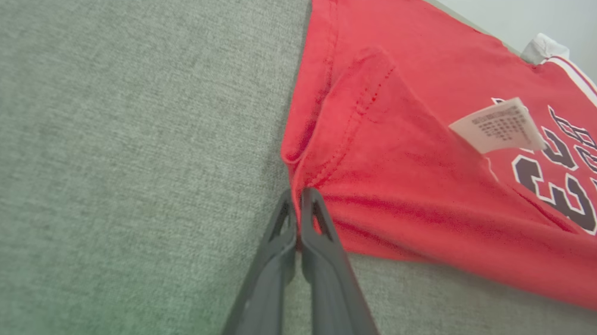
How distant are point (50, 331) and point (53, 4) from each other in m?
0.122

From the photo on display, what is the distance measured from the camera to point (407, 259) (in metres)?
0.127

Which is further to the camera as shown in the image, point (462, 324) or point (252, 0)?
point (252, 0)

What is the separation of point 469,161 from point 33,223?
0.622ft

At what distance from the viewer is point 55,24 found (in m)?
0.109

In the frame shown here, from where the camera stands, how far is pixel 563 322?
0.144 metres

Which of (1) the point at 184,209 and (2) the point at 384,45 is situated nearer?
(1) the point at 184,209

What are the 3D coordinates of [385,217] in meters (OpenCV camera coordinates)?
(0.038, 0.022, 0.126)

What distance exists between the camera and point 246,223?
0.338 feet

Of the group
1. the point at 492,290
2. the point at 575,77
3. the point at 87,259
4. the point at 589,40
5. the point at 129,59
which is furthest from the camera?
the point at 589,40

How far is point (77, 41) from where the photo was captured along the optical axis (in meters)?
0.109

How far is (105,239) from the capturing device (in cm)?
8.5

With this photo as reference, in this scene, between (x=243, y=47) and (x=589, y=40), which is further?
(x=589, y=40)

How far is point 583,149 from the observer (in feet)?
0.801

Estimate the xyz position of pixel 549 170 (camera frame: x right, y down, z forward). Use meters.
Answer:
(0.179, 0.002, 0.201)

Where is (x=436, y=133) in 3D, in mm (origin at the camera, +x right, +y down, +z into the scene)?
(74, -18, 156)

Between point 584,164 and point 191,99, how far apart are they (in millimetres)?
302

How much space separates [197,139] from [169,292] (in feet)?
0.180

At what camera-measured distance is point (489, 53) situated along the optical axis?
26.2 cm

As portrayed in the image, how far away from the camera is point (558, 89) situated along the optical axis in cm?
29.1

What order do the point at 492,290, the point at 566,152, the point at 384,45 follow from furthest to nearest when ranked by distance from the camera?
1. the point at 566,152
2. the point at 384,45
3. the point at 492,290
